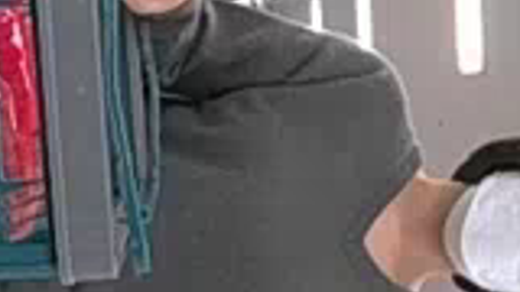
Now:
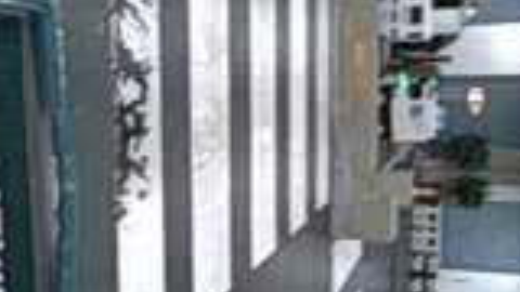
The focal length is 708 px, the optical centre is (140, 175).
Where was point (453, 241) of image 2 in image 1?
hidden
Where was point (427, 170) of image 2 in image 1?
hidden
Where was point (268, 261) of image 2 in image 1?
out of view
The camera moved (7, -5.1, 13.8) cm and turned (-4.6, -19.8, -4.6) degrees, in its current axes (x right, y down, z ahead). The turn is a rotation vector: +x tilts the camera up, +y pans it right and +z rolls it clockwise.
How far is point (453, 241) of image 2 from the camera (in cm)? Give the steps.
Match in image 1: hidden, so can't triangulate
Depth ≈ 1340.7 cm
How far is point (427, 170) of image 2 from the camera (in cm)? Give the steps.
Match in image 1: hidden, so can't triangulate
Depth ≈ 1302.9 cm
